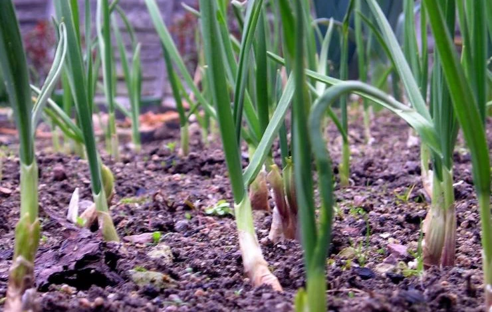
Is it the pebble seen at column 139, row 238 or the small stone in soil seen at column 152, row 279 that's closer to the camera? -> the small stone in soil
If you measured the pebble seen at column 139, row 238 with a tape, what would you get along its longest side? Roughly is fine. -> around 3cm
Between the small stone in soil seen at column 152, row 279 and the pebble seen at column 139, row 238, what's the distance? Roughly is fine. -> around 13cm
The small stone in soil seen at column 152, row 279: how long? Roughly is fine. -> around 4cm
